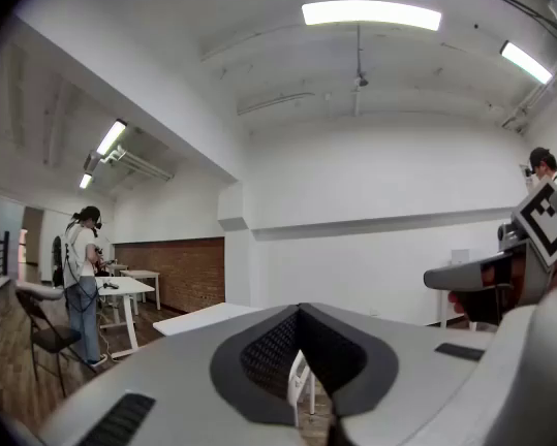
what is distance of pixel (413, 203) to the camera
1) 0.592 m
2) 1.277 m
2
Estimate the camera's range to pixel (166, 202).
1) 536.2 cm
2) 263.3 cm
2
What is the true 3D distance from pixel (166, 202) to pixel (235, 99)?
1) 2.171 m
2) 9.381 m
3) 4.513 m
1
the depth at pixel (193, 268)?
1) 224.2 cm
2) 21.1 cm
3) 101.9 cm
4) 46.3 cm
1
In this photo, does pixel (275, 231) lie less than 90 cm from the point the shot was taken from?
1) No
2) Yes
1
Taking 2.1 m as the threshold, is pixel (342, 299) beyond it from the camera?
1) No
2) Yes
1
